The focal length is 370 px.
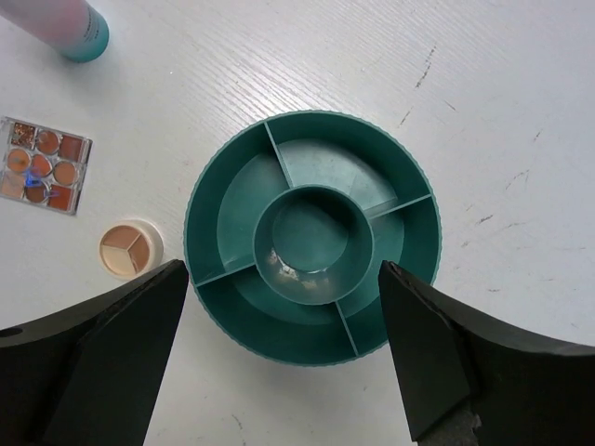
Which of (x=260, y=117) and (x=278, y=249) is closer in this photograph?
(x=278, y=249)

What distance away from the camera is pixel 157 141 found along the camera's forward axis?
300 mm

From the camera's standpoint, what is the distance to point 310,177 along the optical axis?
269 mm

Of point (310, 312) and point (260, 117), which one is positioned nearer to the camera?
point (310, 312)

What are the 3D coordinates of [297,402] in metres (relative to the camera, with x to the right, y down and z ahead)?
(-0.001, 0.150, 0.312)

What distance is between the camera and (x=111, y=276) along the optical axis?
30.7cm

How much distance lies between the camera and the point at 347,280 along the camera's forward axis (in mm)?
218

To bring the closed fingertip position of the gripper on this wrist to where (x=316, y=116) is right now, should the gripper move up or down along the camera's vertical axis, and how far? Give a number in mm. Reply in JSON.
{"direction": "up", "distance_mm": 81}

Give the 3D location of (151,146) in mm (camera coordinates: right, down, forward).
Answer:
(-122, -68, 301)

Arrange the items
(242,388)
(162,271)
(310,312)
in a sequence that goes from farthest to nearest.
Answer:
(242,388), (310,312), (162,271)

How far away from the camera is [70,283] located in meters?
0.308

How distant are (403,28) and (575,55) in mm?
140

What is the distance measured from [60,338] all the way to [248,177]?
8.44 inches

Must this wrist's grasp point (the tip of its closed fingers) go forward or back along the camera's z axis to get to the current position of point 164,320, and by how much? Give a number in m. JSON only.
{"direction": "back", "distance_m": 0.023}

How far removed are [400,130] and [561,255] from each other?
0.564 ft

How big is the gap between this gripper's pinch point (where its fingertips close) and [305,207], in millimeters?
104

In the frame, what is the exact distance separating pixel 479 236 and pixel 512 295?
58mm

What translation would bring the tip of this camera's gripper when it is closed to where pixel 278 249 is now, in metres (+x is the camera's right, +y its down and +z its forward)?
(-0.007, -0.002, 0.103)

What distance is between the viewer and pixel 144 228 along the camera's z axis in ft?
0.963

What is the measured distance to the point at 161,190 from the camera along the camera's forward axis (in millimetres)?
303

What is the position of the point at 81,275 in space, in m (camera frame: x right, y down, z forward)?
(-0.185, 0.040, 0.308)

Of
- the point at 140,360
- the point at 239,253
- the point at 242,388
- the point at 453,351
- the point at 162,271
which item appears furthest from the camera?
the point at 242,388

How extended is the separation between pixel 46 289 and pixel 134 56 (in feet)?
0.691

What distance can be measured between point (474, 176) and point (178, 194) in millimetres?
245

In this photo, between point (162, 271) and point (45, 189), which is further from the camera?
point (45, 189)

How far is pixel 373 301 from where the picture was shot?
0.267 meters

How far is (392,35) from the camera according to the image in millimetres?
293
